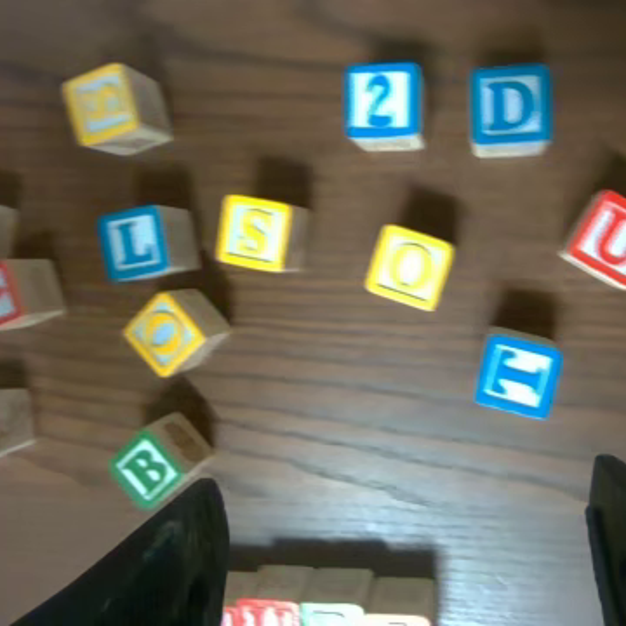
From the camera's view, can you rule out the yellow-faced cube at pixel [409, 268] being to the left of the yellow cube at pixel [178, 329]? Yes
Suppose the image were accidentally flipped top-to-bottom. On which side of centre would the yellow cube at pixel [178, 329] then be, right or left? Left
